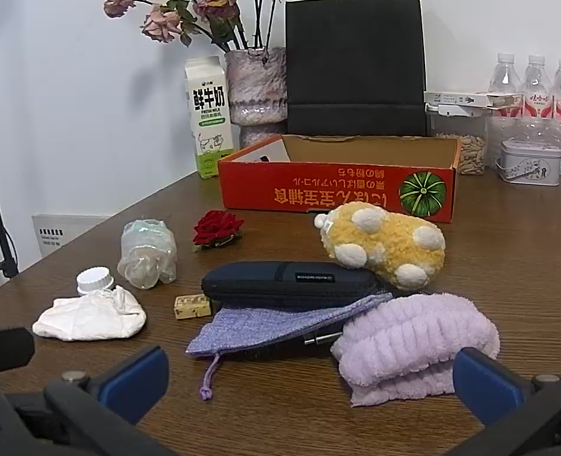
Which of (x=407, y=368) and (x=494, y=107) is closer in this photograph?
(x=407, y=368)

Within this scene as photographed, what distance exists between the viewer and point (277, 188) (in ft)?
1.96

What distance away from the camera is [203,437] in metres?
0.24

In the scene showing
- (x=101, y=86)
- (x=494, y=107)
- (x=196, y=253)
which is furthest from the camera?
(x=101, y=86)

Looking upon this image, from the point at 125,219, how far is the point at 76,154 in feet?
2.19

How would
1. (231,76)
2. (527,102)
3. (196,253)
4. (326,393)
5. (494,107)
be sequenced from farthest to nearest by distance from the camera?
(231,76) > (527,102) > (494,107) > (196,253) > (326,393)

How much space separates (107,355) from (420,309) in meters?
0.24

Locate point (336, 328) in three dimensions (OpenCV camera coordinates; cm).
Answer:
(3.6, 6.5, 27.9)

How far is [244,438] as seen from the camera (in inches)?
9.34

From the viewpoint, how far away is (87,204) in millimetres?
1226

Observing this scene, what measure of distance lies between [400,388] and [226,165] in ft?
1.44

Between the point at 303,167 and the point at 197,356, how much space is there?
325 millimetres

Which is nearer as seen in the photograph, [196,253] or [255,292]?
[255,292]

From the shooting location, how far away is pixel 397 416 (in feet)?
0.79

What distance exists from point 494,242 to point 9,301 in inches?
21.99

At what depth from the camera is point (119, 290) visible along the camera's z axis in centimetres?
38.5

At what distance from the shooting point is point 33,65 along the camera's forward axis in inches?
44.27

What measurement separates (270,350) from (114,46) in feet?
3.25

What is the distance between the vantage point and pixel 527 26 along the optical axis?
26.77 inches

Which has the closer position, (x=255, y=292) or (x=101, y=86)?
(x=255, y=292)

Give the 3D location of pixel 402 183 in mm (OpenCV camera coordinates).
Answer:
(150, -56, 523)

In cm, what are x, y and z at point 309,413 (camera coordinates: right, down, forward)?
(1.6, 11.4, 25.2)

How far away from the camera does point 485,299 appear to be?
1.144 feet
